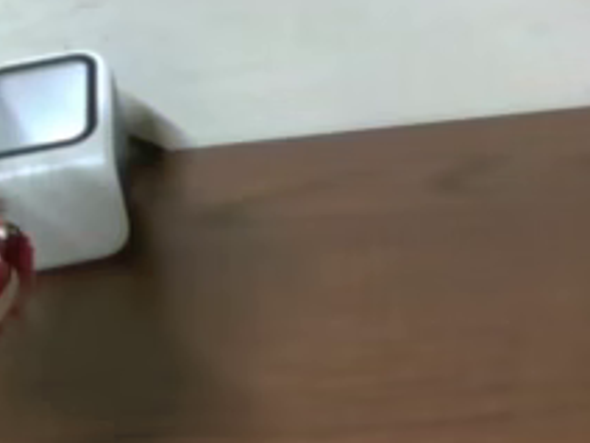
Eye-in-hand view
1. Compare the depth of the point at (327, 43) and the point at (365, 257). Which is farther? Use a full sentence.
Out of the point at (327, 43) and the point at (365, 257), the one further from the camera is the point at (327, 43).
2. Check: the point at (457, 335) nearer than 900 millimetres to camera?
yep
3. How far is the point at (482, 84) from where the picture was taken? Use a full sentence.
The depth of the point at (482, 84) is 583 millimetres.
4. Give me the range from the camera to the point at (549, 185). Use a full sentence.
Along the camera's viewing axis, the point at (549, 185) is 494 millimetres out.
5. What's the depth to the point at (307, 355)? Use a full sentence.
The point at (307, 355) sits 397 millimetres from the camera.
